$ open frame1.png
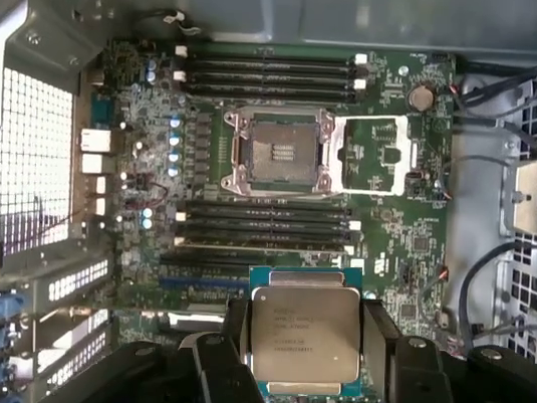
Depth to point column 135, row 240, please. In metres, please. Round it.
about 0.35 meters

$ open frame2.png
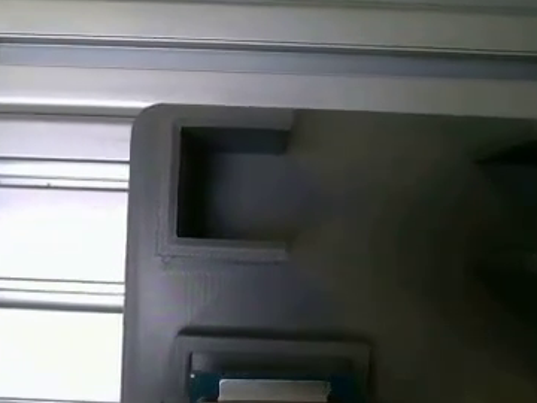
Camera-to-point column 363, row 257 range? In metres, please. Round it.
about 0.19 meters

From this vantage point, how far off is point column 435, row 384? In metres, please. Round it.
about 0.18 meters

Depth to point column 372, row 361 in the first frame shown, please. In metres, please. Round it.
about 0.14 meters

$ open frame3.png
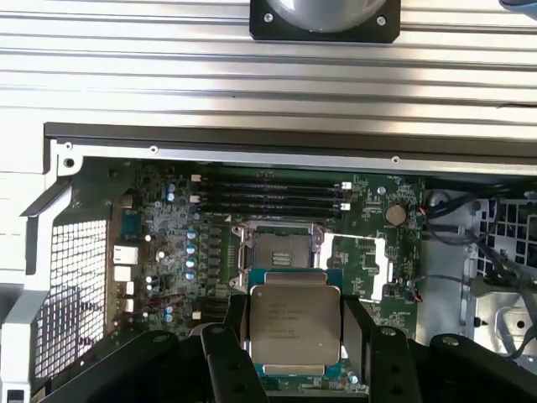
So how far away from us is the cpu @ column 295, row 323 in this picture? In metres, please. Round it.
about 0.16 meters

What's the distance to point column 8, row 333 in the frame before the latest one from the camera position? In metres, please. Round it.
about 0.19 meters

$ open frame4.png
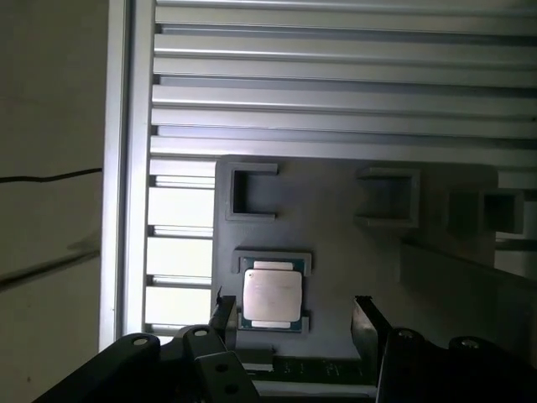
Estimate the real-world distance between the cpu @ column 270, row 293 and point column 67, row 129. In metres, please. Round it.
about 1.12 meters

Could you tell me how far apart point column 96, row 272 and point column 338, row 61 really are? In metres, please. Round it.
about 1.09 meters

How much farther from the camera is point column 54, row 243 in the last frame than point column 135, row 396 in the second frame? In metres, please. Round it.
0.92 meters

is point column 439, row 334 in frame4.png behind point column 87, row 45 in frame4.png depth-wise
no

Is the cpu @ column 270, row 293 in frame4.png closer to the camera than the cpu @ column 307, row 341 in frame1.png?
no

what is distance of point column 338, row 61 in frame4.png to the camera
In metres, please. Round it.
about 0.26 meters

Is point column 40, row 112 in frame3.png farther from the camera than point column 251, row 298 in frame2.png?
yes

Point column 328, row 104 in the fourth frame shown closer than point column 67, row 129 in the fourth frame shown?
yes

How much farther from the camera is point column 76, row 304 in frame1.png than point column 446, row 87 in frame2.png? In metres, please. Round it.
0.09 meters

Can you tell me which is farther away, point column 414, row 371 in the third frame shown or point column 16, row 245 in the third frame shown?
point column 16, row 245 in the third frame shown

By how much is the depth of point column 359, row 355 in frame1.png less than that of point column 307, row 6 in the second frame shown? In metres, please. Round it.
0.04 meters

